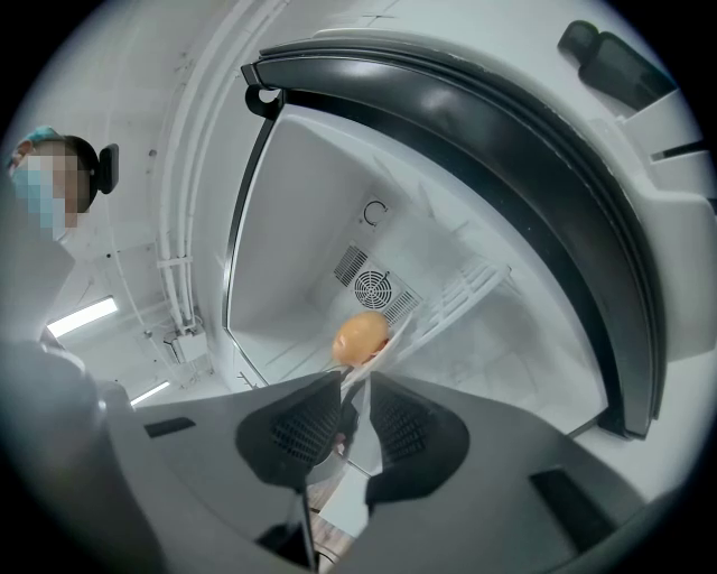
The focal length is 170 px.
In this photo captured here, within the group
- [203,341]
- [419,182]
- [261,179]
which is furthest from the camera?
[203,341]

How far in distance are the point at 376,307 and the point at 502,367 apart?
257 millimetres

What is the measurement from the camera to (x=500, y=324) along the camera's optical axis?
0.249 meters

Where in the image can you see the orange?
(361, 336)

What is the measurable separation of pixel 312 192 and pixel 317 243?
0.118 meters

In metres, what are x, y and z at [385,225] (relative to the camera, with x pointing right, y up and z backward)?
(0.057, 0.117, -0.303)

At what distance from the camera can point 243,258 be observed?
21.0cm

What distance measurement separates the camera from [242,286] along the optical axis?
0.804 ft

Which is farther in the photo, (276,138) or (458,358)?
(458,358)

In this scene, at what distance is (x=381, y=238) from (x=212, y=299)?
2.697m

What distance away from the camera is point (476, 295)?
0.383ft

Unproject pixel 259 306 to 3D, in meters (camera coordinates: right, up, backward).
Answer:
(-0.197, -0.037, -0.319)

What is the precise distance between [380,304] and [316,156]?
281 millimetres

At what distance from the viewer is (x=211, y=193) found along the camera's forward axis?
52.28 inches

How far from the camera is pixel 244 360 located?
0.940 feet

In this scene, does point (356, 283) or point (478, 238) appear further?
point (356, 283)

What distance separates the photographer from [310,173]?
0.610 ft

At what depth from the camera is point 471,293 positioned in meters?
0.131
